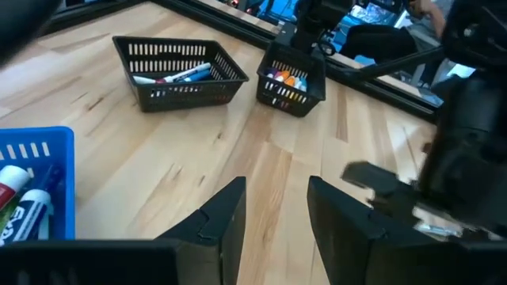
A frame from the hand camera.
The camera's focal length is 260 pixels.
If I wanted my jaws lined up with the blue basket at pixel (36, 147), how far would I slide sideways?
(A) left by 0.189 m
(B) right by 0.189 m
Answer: A
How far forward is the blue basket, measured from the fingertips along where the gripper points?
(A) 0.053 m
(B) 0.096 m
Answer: B
